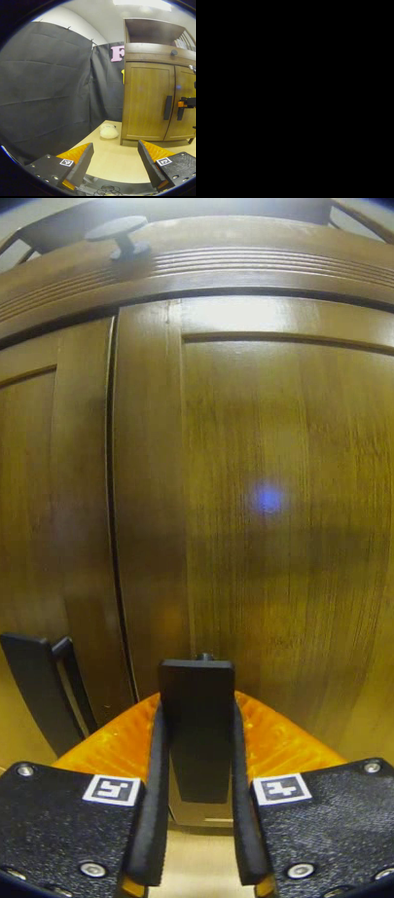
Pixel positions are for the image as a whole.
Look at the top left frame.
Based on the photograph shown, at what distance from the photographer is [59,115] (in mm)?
940

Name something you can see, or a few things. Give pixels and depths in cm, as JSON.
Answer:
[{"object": "shoe cabinet", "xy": [153, 54], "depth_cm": 32.9}, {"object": "desk", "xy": [116, 163], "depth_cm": 36.0}]

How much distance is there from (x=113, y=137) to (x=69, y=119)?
2.121ft

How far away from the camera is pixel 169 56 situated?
28.6 cm

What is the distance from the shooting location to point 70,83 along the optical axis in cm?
105.3

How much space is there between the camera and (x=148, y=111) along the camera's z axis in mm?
390

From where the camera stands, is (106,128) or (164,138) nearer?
(164,138)

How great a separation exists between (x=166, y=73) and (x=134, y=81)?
0.18 meters

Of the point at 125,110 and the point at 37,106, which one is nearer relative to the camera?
the point at 125,110

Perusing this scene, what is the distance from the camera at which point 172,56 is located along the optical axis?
27.6 cm

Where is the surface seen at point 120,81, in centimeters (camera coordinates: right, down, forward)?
(28.6, -24.3, 109.4)

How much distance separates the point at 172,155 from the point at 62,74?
1120mm

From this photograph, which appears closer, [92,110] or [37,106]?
[37,106]

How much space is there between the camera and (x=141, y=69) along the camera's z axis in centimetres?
37.7

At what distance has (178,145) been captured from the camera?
314 millimetres

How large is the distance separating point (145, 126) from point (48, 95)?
935 mm

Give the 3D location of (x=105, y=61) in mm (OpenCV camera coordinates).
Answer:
(98, -613, 1200)

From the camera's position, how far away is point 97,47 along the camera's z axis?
1.28 meters
